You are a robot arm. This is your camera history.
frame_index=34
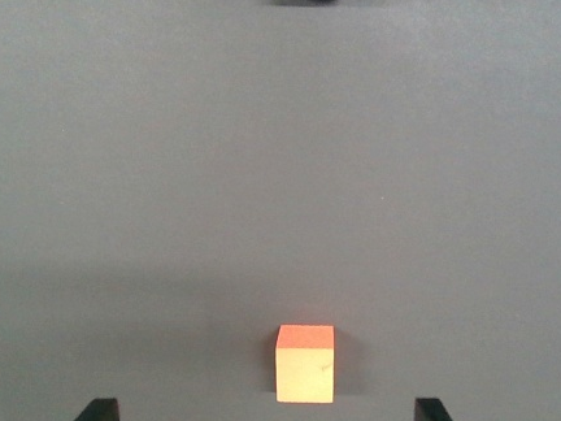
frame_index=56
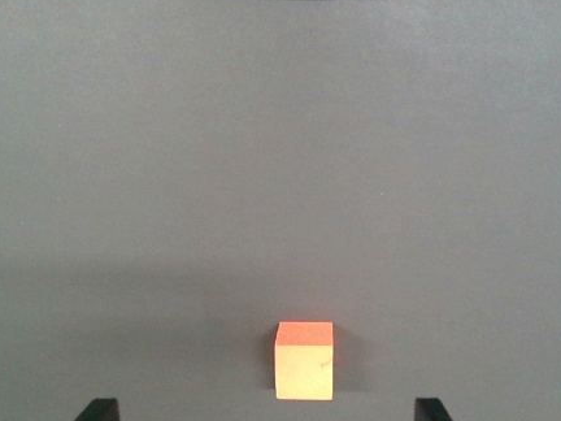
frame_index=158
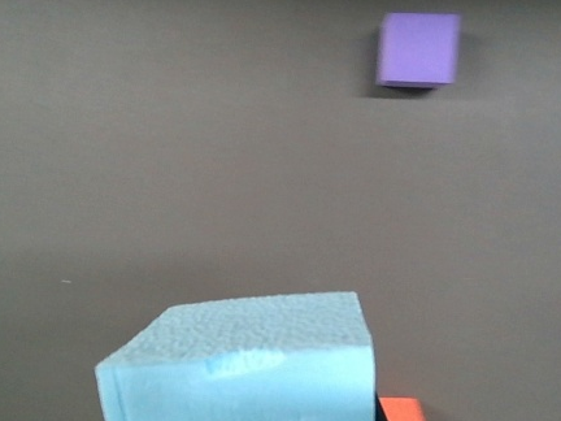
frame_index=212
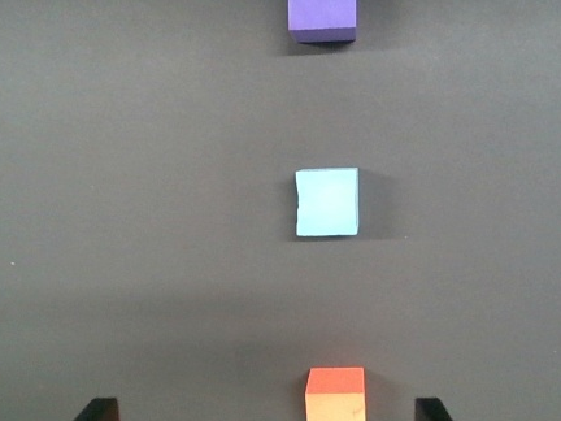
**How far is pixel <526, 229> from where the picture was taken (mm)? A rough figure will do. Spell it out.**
five hundred twelve millimetres

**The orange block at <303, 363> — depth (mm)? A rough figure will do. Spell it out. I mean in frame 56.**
five hundred sixteen millimetres

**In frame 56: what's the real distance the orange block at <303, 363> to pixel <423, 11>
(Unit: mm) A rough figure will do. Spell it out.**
three hundred seventy-four millimetres

